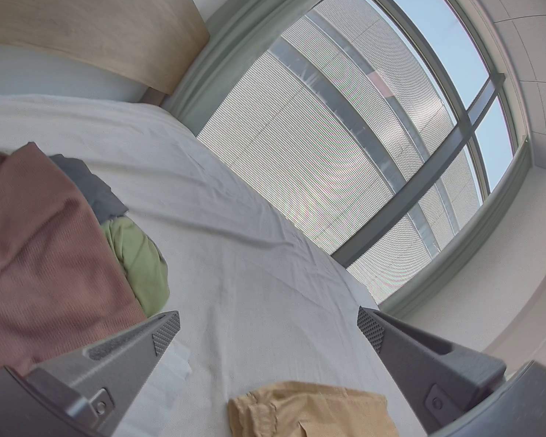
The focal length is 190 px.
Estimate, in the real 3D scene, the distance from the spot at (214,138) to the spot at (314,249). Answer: roughly 875 millimetres
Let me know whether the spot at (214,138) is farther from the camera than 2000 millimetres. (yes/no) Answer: No.
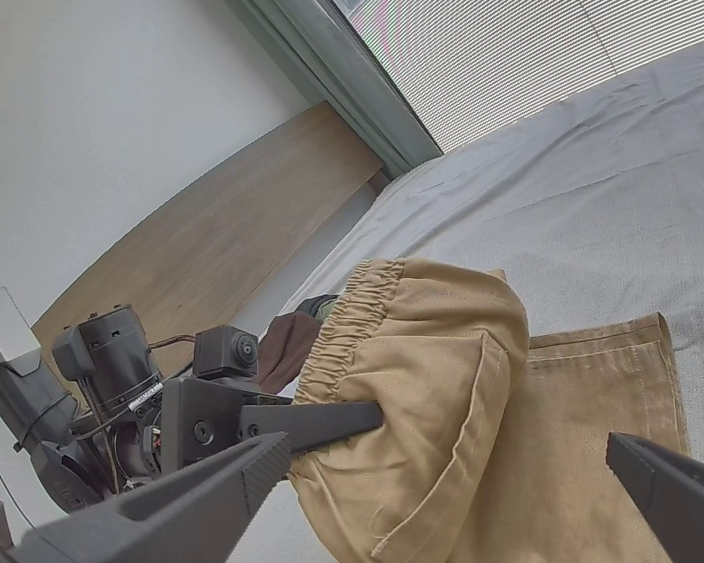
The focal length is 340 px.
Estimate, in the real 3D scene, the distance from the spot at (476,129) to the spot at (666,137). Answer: roughly 949 millimetres
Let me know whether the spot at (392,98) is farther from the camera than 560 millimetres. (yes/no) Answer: Yes.
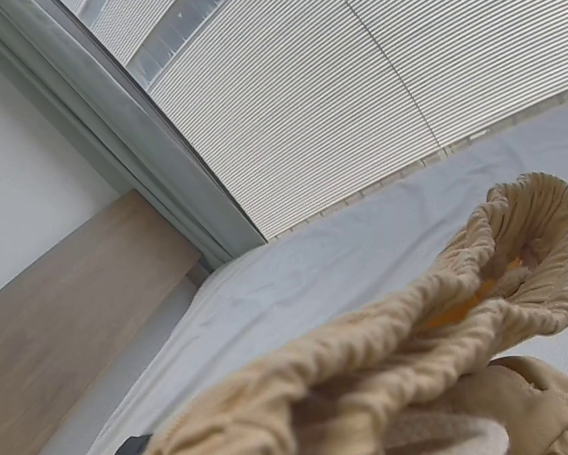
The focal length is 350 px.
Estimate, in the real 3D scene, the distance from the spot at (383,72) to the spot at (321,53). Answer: roughly 188 millimetres
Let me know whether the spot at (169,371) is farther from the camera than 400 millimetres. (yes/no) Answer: Yes.
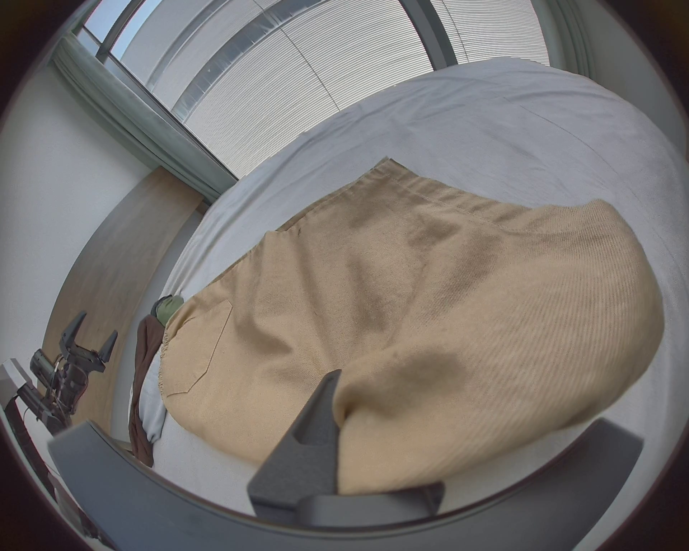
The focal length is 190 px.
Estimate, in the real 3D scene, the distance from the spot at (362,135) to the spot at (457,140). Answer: roughly 213 millimetres
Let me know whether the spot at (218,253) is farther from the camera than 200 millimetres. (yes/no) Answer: Yes.
